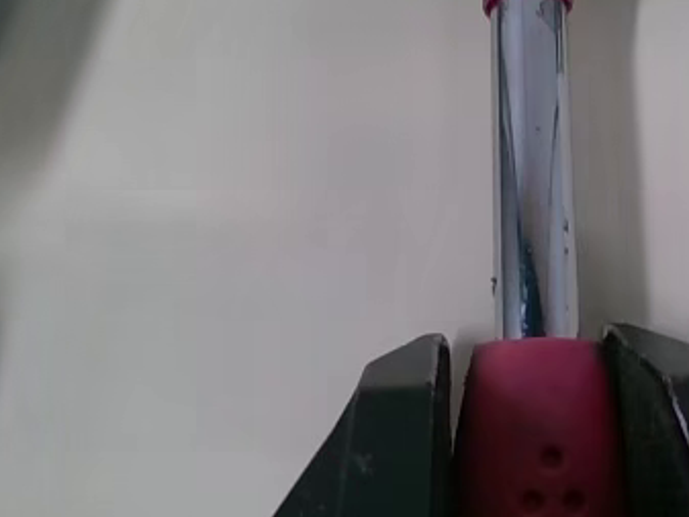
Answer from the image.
The distance from the camera to pixel <377, 454> is 68 millimetres.
Relative to the camera, pixel <305, 64> sits at a depth of 116 millimetres.
The z-distance from the camera to pixel <68, 330> is 117 millimetres.
The depth of the hammer near <536, 166> is 93 millimetres.
Between the hammer near <536, 166> and pixel <369, 203>, the distance is 25 millimetres.
Pixel <369, 203> sits 109 millimetres from the camera.
The camera sees pixel <514, 454> at a depth of 80 millimetres.
